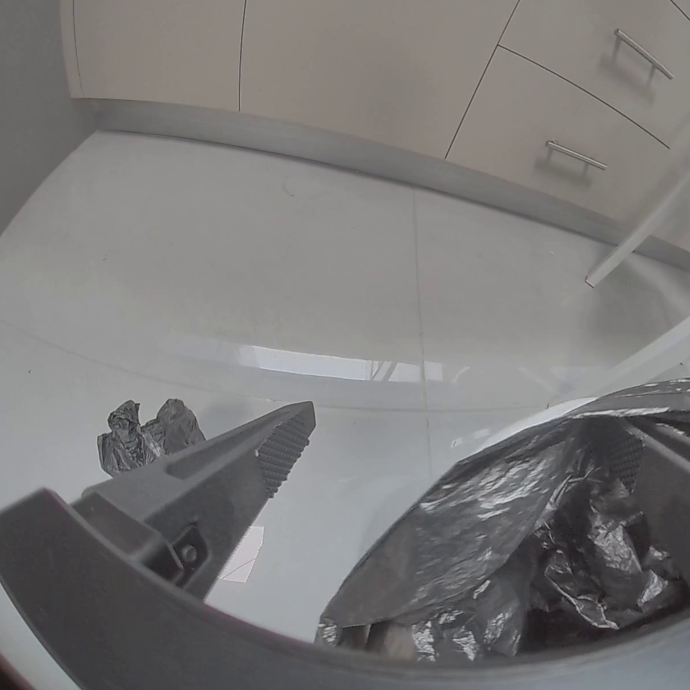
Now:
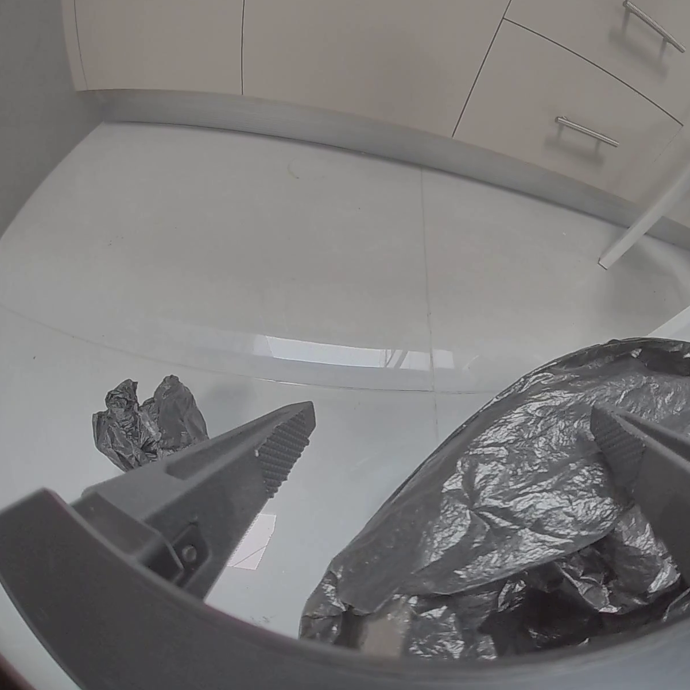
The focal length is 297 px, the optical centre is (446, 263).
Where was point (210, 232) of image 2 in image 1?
[206, 248]
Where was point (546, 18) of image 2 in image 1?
[539, 45]
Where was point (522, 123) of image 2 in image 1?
[513, 146]
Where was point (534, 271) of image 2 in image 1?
[523, 290]
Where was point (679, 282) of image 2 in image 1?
[664, 298]
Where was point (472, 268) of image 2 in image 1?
[462, 288]
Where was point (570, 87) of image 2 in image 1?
[561, 112]
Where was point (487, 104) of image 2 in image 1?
[479, 127]
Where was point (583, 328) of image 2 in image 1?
[570, 345]
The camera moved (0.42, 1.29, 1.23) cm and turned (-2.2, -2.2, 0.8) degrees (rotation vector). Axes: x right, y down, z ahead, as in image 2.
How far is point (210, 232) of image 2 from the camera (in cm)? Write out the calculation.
Match in image 1: (206, 248)
Lens distortion: too large to triangulate
Estimated depth ≈ 35.9 cm
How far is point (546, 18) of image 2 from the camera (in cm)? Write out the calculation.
Match in image 1: (539, 45)
Lens distortion: too large to triangulate
Estimated depth ≈ 35.5 cm
